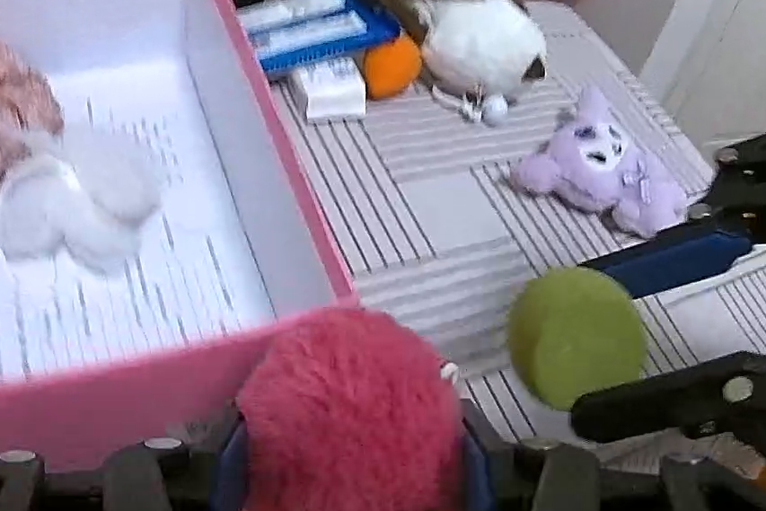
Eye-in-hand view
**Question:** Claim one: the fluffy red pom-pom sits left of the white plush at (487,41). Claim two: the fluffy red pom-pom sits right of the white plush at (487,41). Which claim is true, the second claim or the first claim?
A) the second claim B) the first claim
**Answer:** B

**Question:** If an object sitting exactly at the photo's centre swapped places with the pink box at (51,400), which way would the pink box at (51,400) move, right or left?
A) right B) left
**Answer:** A

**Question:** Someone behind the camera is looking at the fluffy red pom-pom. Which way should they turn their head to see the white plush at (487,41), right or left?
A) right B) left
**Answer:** A

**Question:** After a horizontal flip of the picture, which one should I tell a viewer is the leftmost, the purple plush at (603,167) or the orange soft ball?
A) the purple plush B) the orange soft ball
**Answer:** A

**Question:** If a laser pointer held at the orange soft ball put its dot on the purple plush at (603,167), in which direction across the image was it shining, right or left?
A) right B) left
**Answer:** A

